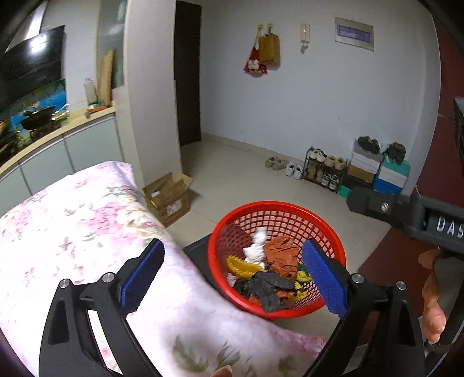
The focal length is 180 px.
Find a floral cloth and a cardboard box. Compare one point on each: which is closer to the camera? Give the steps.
Floral cloth: pixel (81, 211), depth ≈ 25.0 cm
Cardboard box: pixel (166, 198), depth ≈ 105.0 cm
Compare the depths: 25.0 < 105.0
Closer: floral cloth
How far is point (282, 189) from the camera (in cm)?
152.1
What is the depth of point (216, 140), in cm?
238.4
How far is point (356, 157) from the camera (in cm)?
126.4
